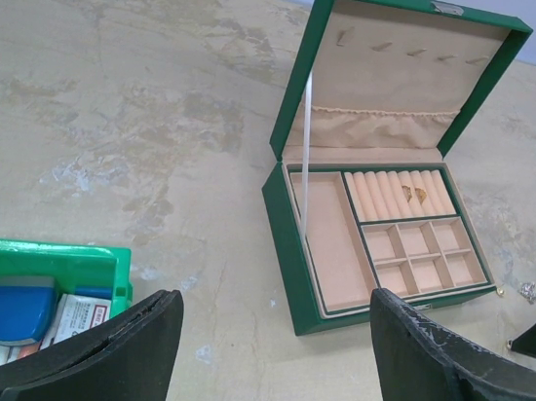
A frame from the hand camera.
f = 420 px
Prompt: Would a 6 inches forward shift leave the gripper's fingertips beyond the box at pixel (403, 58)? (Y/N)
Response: N.

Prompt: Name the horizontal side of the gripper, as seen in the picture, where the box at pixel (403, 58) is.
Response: Right.

